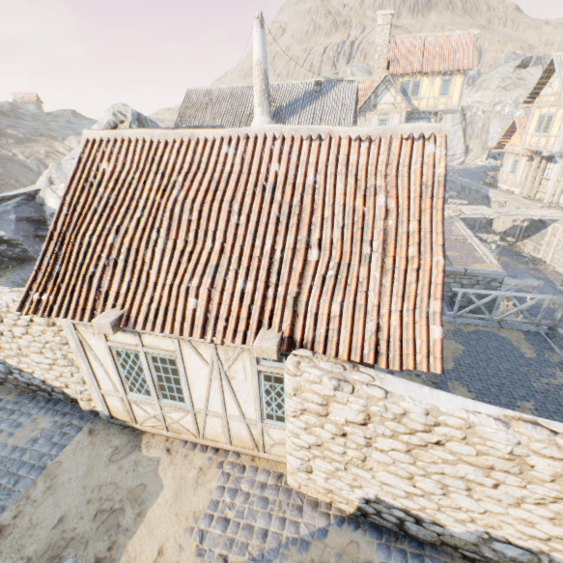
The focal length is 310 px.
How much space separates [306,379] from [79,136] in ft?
258

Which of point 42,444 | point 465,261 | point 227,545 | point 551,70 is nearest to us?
point 227,545

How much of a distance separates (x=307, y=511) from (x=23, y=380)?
7.69 meters

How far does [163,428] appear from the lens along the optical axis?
6.81m

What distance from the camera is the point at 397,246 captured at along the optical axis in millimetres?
5086

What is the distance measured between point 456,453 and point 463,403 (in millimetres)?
683

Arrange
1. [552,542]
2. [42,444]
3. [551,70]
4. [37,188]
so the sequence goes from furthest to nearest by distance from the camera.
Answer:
[551,70] > [37,188] > [42,444] > [552,542]

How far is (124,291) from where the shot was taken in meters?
5.77

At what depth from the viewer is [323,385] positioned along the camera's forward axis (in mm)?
4317

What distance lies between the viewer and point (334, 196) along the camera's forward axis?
5.58 meters

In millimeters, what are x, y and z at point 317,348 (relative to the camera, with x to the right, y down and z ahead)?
(558, 1041, 4772)

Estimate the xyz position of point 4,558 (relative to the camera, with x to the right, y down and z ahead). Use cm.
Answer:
(-448, 449, 493)

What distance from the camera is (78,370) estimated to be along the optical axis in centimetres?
688

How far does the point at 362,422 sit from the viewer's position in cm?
432

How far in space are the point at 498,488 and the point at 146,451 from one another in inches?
250

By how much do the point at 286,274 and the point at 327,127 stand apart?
120 inches

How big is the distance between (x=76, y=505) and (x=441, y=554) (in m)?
6.38

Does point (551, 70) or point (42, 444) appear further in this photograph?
point (551, 70)

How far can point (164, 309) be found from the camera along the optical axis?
5.45 metres

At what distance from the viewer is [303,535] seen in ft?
16.7

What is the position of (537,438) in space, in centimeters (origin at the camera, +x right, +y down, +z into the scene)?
(291, 179, 343)

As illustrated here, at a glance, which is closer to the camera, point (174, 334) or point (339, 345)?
point (339, 345)

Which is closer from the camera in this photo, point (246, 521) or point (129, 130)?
point (246, 521)
